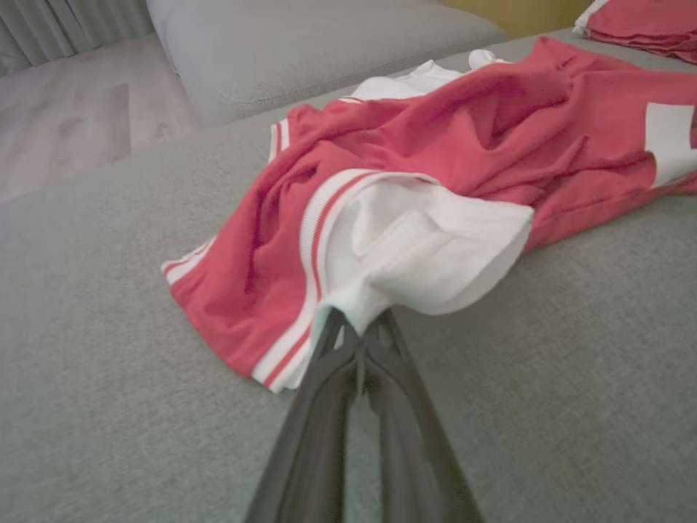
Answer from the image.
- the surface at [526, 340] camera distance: 0.151m
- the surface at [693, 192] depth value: 0.197m
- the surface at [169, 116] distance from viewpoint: 1.475m
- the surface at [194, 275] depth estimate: 0.177m
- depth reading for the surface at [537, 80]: 0.205m
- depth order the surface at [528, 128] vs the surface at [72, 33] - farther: The surface at [72, 33]
